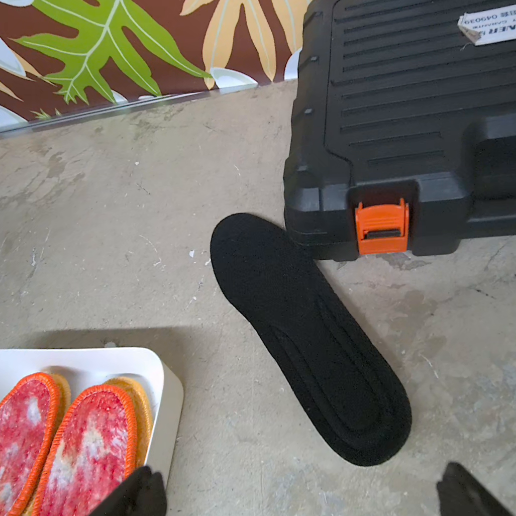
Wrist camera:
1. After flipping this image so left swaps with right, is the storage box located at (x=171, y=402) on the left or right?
right
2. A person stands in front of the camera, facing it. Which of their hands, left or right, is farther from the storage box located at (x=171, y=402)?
left
